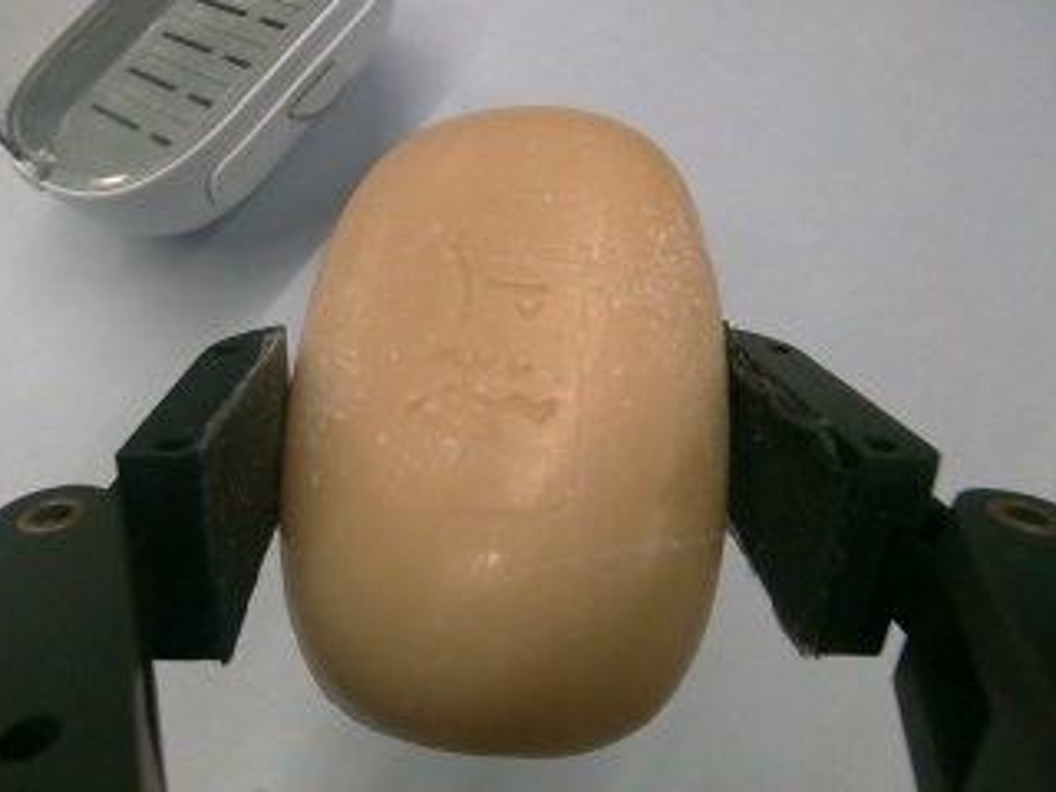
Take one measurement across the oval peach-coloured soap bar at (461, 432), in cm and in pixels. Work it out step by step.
Physical size ≈ 5.6 cm
Opposite edges: (288, 432), (727, 432)
Apparent size = 727 − 288 = 439 px
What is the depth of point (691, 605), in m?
0.08
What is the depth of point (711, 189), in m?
0.23
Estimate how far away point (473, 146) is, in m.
0.10
